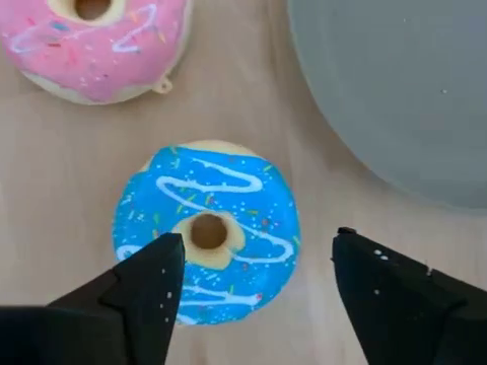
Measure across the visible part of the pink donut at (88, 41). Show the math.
Real size ~ 6.8 cm
Edges: (7, 52), (183, 52)
Size in the image = 183 - 7 = 176 px
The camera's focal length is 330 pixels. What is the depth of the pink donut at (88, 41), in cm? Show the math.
Distance from the camera = focal length * real size / size in the image = 330 * 6.8 / 176 = 12.8 cm
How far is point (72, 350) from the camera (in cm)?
4.3
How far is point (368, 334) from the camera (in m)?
0.083
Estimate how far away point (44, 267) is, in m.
0.162
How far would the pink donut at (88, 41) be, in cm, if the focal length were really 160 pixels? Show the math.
Distance from the camera = focal length * real size / size in the image = 160 * 6.8 / 176 = 6.2 cm
